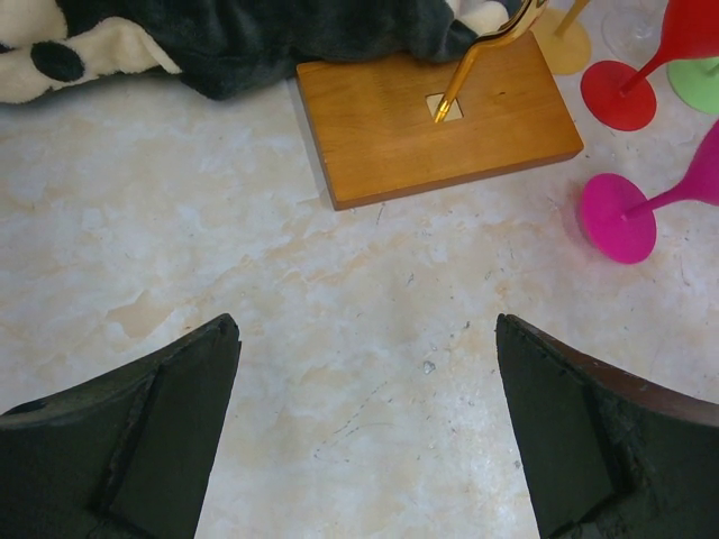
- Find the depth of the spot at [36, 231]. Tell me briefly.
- The distance from the camera to the spot at [36, 231] is 0.298m.
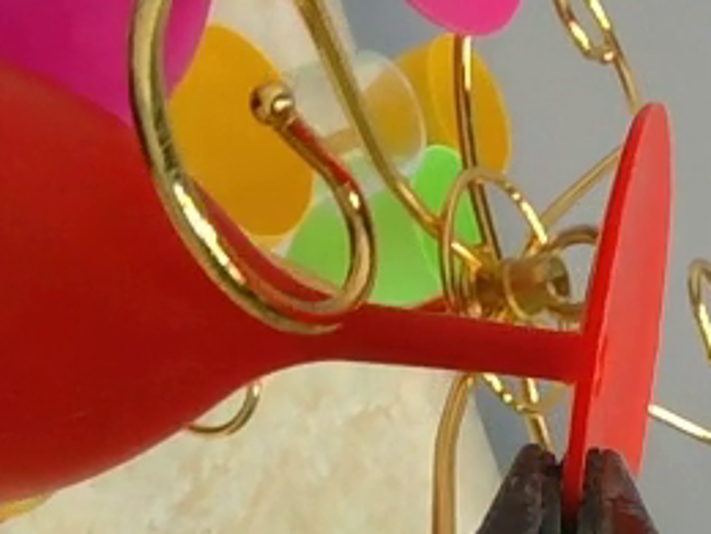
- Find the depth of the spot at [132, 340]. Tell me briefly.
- The distance from the camera to the spot at [132, 340] is 0.153m.
